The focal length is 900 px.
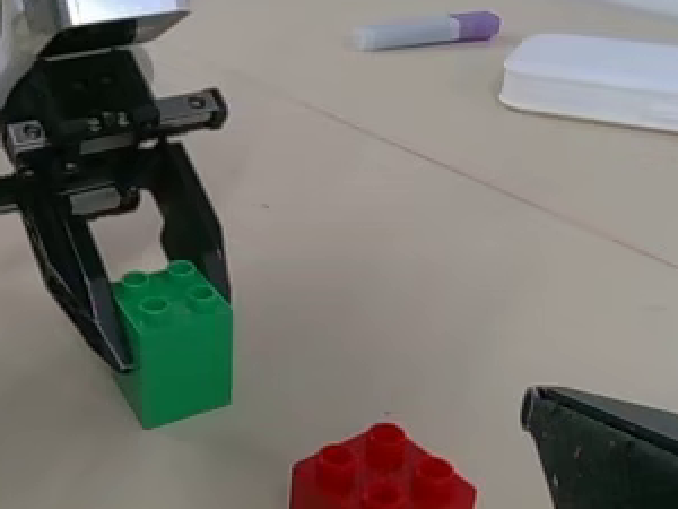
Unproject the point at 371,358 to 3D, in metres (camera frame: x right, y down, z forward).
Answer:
(0.011, 0.036, 0.317)

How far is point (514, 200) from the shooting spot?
44.6 cm

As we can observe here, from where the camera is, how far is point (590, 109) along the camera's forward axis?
22.02 inches

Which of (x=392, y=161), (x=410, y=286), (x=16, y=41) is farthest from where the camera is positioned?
(x=392, y=161)

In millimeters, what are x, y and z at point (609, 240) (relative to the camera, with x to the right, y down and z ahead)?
(114, -5, 411)

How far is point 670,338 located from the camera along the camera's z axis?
340 millimetres

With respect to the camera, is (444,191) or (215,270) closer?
(215,270)

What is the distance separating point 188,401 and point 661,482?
0.695 feet

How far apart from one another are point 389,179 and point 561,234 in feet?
0.297

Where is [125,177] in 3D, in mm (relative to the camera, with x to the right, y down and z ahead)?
(-75, -27, 313)

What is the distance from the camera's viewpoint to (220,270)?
1.002 feet

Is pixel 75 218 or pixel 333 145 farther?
pixel 333 145

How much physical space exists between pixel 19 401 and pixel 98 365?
0.104 feet

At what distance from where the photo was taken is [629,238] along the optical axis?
41.5 centimetres

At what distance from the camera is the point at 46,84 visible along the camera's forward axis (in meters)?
0.282

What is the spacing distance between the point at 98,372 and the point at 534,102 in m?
0.358

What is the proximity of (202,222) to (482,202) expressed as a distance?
177 mm

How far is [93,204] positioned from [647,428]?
0.248 m

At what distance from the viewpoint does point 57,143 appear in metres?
0.282

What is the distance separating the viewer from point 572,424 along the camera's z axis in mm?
97

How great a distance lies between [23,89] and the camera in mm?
287

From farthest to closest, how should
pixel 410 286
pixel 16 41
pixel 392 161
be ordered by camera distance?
pixel 392 161 → pixel 410 286 → pixel 16 41
